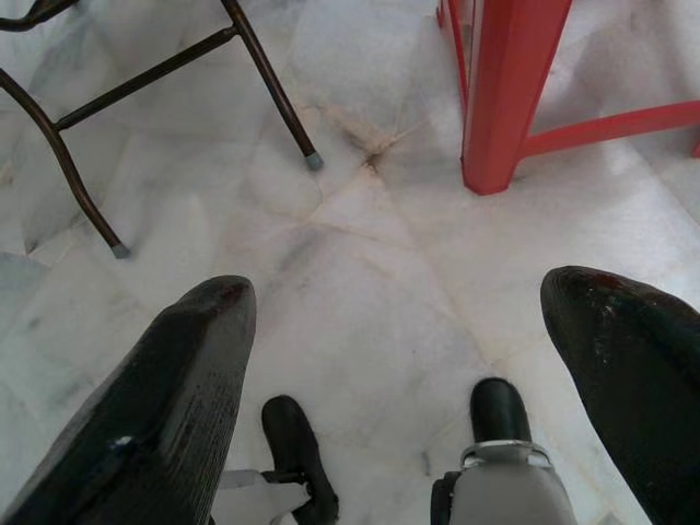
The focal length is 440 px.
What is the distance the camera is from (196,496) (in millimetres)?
66

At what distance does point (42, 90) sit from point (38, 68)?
0.055m

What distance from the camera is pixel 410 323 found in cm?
64.3

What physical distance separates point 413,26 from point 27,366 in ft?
3.098

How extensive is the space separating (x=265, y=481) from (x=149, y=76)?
0.615m

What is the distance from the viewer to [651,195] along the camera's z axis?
0.590 meters

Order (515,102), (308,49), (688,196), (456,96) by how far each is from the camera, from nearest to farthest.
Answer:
(515,102), (688,196), (456,96), (308,49)

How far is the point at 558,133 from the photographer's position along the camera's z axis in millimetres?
505

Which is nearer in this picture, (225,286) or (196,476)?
(196,476)

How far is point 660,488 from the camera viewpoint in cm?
6.9

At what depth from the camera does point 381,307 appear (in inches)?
25.87

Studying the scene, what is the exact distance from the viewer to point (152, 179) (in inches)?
32.55

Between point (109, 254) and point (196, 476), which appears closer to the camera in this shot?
point (196, 476)

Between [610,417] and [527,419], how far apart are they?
567 millimetres

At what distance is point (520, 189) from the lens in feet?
2.069

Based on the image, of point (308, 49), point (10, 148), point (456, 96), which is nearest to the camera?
point (456, 96)

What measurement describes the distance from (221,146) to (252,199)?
130mm

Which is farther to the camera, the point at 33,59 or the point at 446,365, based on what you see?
the point at 33,59

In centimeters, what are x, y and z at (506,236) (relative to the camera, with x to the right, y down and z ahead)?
(22.2, -3.9, 62.5)

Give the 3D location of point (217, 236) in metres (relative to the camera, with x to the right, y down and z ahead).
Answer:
(-0.229, -0.047, 0.757)

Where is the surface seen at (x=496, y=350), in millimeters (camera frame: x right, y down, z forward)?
(200, 119, 606)

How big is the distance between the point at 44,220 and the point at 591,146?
100.3cm

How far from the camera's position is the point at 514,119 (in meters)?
0.451
